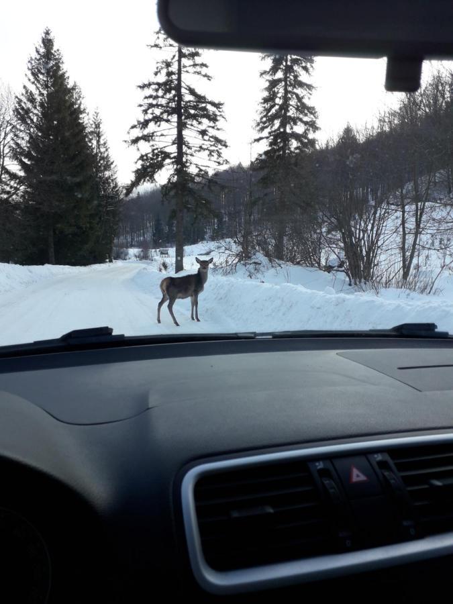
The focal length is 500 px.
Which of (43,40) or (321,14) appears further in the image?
(43,40)

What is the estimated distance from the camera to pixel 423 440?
2.05 meters

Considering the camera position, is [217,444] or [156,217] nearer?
[217,444]

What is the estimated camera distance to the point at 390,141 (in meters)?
15.2

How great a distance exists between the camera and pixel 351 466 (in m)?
1.93

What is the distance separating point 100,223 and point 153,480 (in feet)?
169

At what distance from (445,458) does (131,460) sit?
4.25 ft

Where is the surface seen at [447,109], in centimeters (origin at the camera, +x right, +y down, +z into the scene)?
(655, -572, 1469)

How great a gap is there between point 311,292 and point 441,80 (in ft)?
26.2

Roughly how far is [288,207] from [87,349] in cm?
1664

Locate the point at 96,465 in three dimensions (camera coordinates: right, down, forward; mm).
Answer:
(-506, 635, 1923)

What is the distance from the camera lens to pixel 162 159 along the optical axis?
28375mm

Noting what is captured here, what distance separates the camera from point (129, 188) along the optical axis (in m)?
28.4

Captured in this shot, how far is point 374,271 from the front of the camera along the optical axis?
49.5 ft

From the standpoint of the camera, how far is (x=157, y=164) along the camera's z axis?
28281 millimetres

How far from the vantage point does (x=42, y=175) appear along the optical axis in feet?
112

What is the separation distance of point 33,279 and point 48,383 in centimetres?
2626

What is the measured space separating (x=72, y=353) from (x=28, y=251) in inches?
1601

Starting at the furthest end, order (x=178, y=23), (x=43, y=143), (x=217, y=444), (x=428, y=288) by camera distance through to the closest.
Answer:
(x=43, y=143)
(x=428, y=288)
(x=178, y=23)
(x=217, y=444)

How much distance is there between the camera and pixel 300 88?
25.5 m

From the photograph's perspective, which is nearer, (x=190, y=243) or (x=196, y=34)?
(x=196, y=34)

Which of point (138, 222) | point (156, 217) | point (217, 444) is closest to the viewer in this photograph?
point (217, 444)

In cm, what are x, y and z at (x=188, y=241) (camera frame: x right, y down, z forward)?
(-302, -483, 3978)
